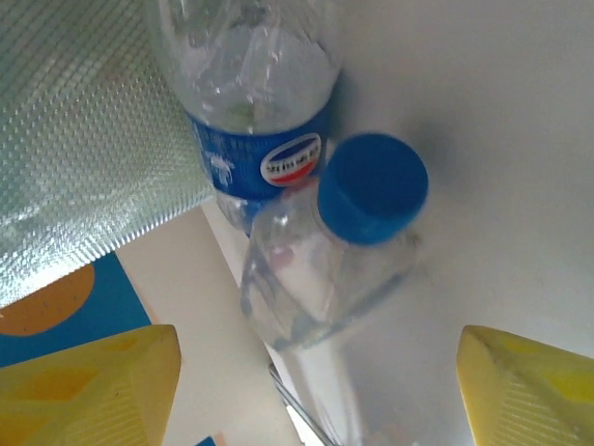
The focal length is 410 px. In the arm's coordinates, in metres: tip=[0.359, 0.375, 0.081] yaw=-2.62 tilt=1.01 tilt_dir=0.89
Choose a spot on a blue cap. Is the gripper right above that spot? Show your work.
Blue cap: at (373, 182)
Where the gripper would land: (504, 227)
Error right in the image ≈ -0.025 m
Error up in the image ≈ 0.015 m
Image right, in the arm's axes = (cos(yaw), sin(yaw)) = (cos(-2.62), sin(-2.62)) = (-0.867, -0.498)
Image up, in the arm's axes = (-sin(yaw), cos(yaw)) = (0.498, -0.867)
Move = error right * image right + error up * image up = -0.025 * (-0.867, -0.498) + 0.015 * (0.498, -0.867) = (0.029, -0.001) m
New position = tip + move = (0.359, 0.375) + (0.029, -0.001) = (0.388, 0.374) m
Length of the move = sqrt(0.029^2 + (-0.001)^2) = 0.029 m
Lined up (within 0.02 m)? 0.029 >= 0.02, so no
